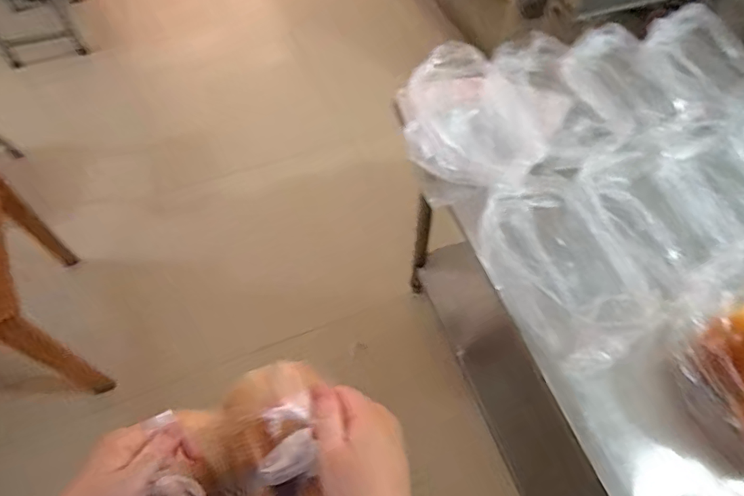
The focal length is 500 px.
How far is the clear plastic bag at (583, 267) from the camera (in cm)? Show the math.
Edges: (500, 186), (622, 357)
True size ≈ 35.5 cm
Size in pixels = √((622 − 500)² + (357 − 186)²) = 210 px
Distance from the camera = focal length × true size ÷ size in pixels = 500 × 35.5 ÷ 210 = 84.5 cm
